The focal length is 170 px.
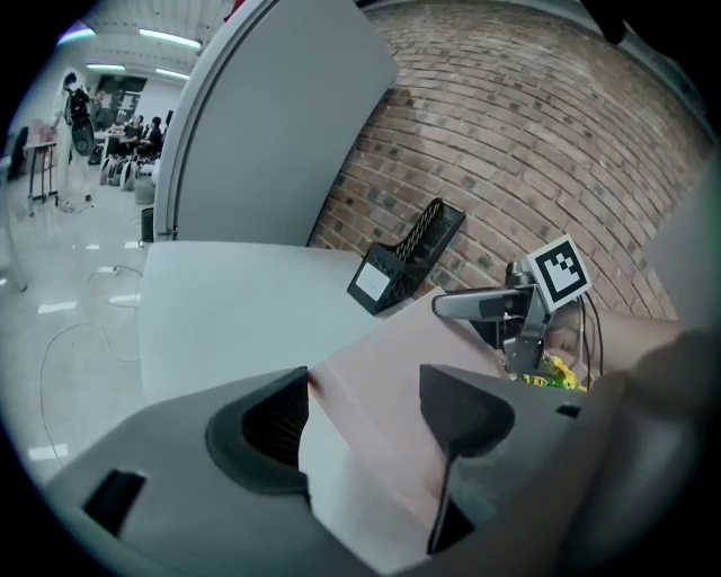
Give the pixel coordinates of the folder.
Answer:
(384, 383)

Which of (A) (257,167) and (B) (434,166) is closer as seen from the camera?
(A) (257,167)

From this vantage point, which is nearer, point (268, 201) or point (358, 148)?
point (268, 201)

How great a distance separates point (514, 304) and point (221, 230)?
667 millimetres

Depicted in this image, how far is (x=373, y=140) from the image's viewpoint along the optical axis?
0.55 meters

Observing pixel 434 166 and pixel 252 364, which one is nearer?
pixel 252 364

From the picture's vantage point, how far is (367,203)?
608mm

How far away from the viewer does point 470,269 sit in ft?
1.49

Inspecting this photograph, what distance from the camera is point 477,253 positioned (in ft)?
1.44

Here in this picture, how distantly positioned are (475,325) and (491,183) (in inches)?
17.38

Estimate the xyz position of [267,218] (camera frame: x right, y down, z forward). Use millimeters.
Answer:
(-318, -227, 505)

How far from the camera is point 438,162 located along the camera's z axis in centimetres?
45.1

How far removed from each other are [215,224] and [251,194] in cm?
13.8

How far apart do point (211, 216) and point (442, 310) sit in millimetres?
586

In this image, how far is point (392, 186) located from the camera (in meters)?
0.55

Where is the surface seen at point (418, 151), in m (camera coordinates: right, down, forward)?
(0.190, -0.460, 0.477)

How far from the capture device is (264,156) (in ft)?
1.20

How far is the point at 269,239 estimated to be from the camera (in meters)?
0.57
